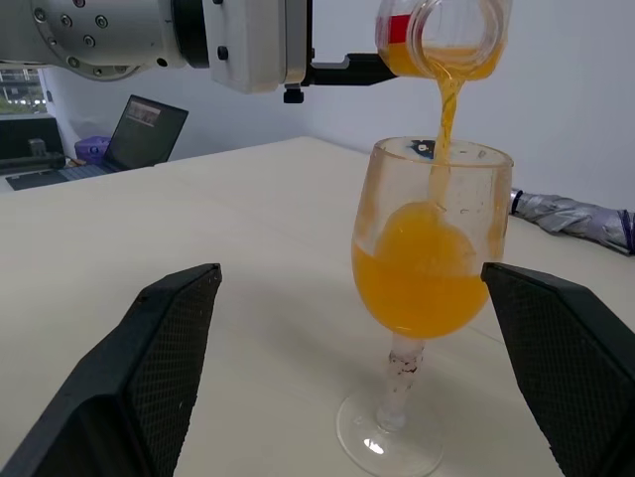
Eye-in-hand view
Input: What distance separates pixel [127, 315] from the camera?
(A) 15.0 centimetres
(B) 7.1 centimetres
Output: B
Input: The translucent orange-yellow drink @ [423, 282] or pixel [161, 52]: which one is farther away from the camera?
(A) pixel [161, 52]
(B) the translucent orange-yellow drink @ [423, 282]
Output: A
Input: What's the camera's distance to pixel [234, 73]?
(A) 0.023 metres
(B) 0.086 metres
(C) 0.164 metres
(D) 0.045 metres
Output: C
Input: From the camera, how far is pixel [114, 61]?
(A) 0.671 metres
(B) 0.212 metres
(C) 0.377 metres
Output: B
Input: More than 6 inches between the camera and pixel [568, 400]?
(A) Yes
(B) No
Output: B
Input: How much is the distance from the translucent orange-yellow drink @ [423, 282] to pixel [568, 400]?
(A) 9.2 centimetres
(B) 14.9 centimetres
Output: A
